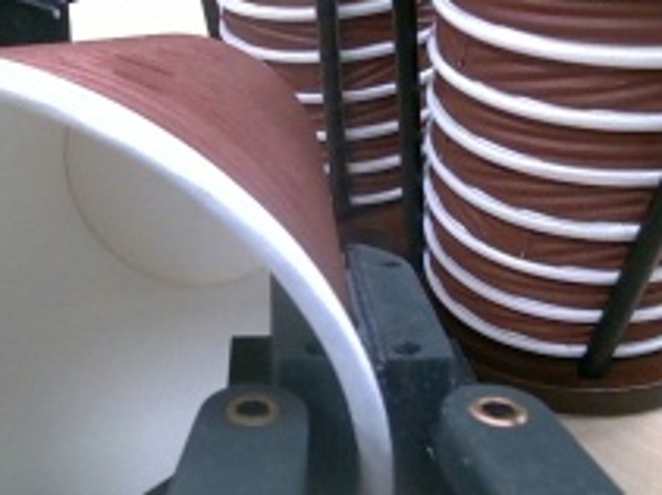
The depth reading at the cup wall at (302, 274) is 6.8 centimeters.
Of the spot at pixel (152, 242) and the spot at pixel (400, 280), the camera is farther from the spot at pixel (152, 242).
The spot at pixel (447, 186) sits 19.1 centimeters from the camera.
